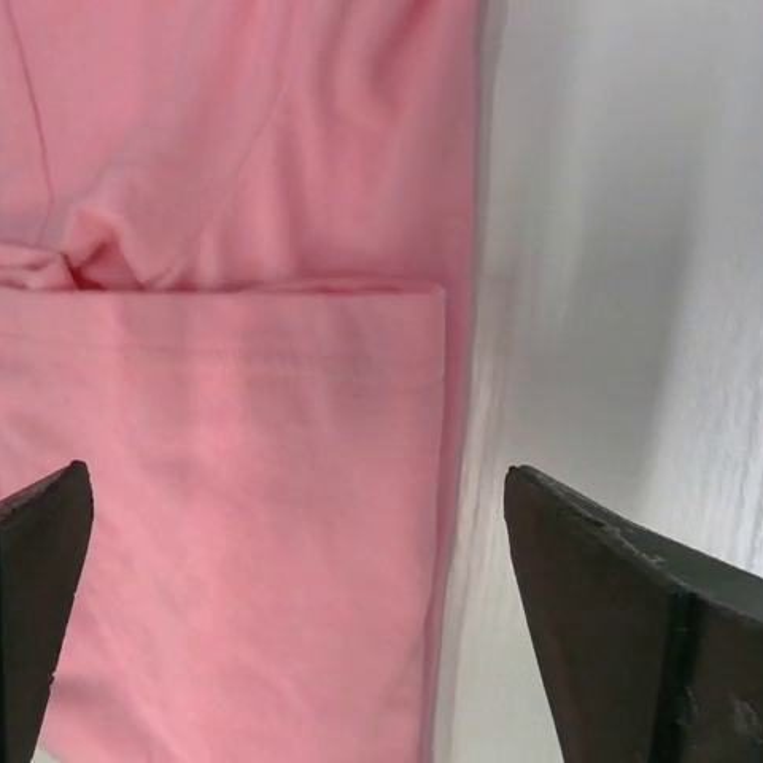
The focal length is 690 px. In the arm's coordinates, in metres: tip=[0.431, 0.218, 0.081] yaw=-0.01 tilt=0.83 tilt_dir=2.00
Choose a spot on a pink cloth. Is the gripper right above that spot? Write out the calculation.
Pink cloth: pixel (162, 301)
Spot straight below the gripper: (382, 433)
Gap right in the picture ≈ -0.069 m
Gap up in the picture ≈ 0.037 m
Picture right, in the arm's axes = (cos(yaw), sin(yaw)) = (cos(-0.01), sin(-0.01)) = (1.000, -0.010)
Picture up, in the arm's axes = (-sin(yaw), cos(yaw)) = (0.010, 1.000)
Move = gap right * picture right + gap up * picture up = -0.069 * (1.000, -0.010) + 0.037 * (0.010, 1.000) = (-0.069, 0.038) m
New position = tip + move = (0.431, 0.218) + (-0.069, 0.038) = (0.362, 0.256) m
Length of the move = sqrt((-0.069)^2 + 0.038^2) = 0.079 m
Lined up (within 0.02 m)? 0.079 >= 0.02, so no
